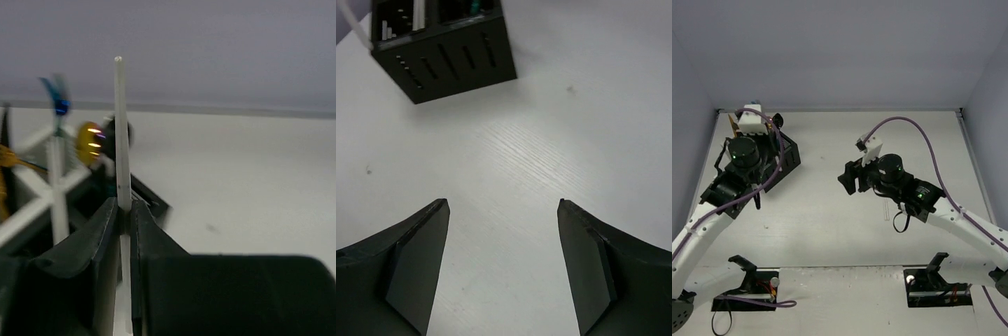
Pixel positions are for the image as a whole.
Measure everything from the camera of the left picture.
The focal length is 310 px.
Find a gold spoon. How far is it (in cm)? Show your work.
Position in the image: (90, 141)
Edge pixels: (83, 163), (94, 123)
Size in pixels = √((94 − 83)² + (163 − 123)²) = 41 px
Physical size ≈ 5.1 cm
Distance = focal length × physical size ÷ size in pixels = 310 × 5.1 ÷ 41 = 38.6 cm
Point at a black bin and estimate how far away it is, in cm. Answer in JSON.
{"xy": [153, 200], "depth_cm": 39.7}
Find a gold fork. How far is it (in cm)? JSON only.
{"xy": [0, 155], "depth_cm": 38.5}
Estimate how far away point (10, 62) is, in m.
0.590
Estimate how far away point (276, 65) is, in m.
0.594
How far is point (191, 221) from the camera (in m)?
0.519
